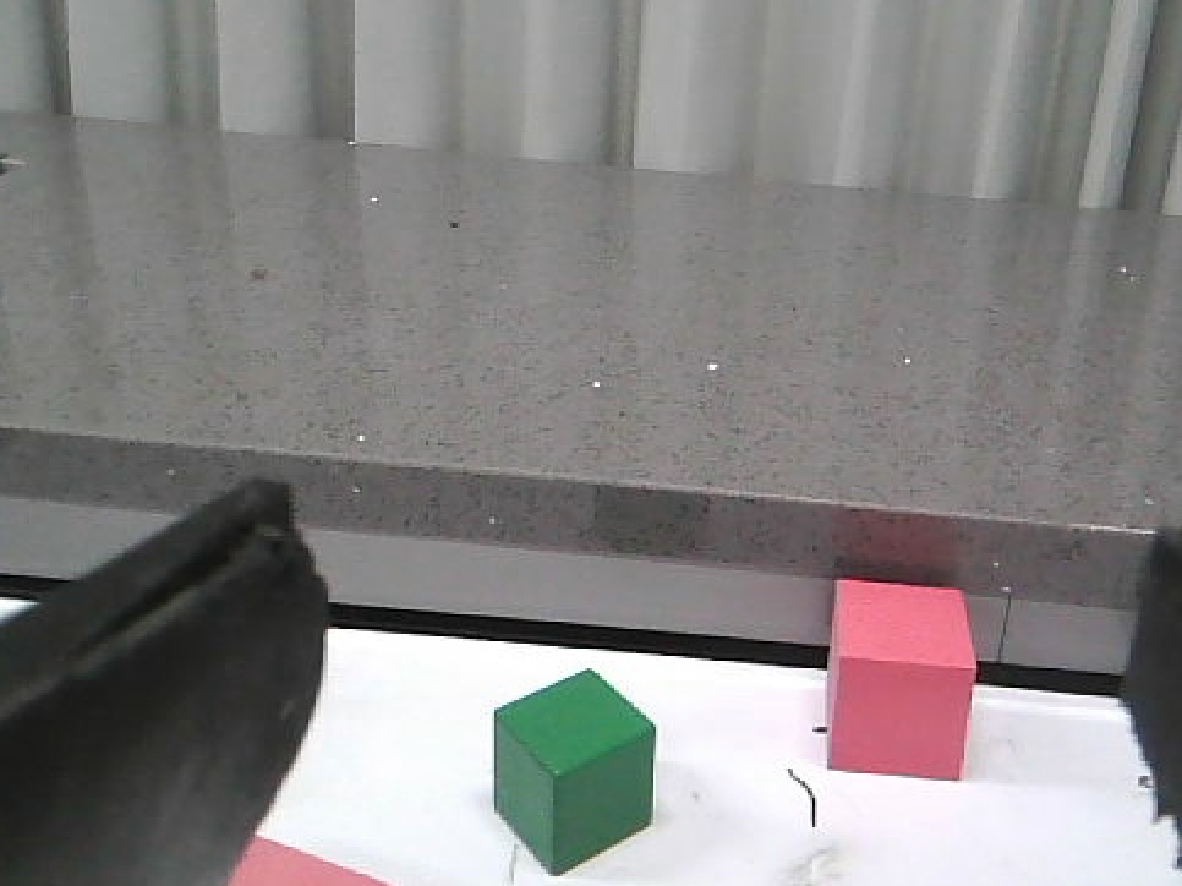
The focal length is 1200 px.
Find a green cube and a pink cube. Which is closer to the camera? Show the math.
Green cube: at (571, 764), depth: about 46.2 cm
Pink cube: at (901, 676), depth: about 51.8 cm
Depths: 46.2 < 51.8
Answer: green cube
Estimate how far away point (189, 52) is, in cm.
120.1
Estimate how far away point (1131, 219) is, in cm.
112.9
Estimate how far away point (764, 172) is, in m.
1.21
